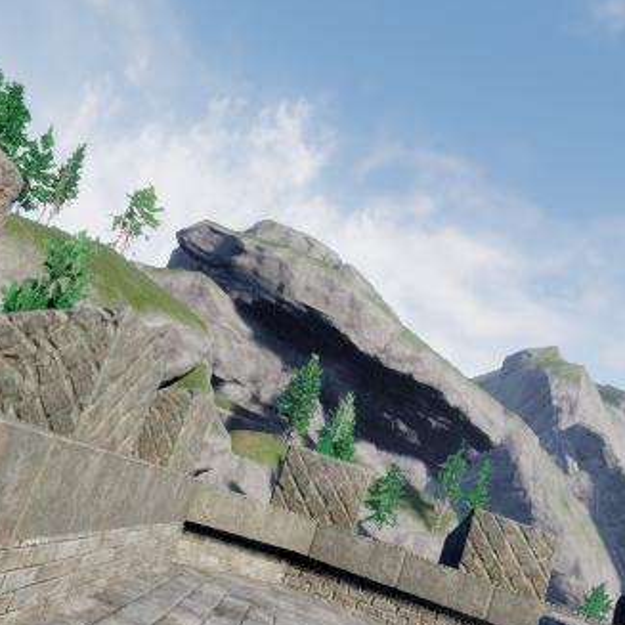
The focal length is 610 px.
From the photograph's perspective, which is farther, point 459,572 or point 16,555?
point 459,572

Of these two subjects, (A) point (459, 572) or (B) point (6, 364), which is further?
(A) point (459, 572)

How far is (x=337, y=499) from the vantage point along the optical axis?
9126 mm

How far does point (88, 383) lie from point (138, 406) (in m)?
1.00

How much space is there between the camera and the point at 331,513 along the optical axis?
9.06 m

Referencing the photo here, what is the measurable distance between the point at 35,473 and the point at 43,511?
1.11ft

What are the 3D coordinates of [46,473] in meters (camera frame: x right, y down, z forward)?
(-1.33, 0.82, 2.93)

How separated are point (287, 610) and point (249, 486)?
6007cm

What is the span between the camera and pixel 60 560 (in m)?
3.49

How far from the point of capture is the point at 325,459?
9.32m

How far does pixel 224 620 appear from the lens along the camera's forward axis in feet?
16.4

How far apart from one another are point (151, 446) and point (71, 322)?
120 inches

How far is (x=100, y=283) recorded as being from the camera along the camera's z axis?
1774 inches

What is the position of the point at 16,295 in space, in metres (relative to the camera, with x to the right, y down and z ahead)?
(-4.37, -0.19, 8.97)

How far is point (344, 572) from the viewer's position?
8.58 m

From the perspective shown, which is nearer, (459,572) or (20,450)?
(20,450)

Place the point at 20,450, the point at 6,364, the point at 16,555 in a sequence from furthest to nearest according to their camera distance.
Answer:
the point at 6,364, the point at 16,555, the point at 20,450

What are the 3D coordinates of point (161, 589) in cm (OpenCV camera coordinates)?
(-139, 257, 529)

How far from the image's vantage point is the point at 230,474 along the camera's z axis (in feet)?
211

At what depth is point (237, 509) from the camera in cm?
770

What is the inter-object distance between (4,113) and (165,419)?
5399 centimetres

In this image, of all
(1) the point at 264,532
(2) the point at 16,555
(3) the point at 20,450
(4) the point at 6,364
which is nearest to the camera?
(3) the point at 20,450

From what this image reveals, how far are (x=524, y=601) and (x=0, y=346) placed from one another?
7785 mm
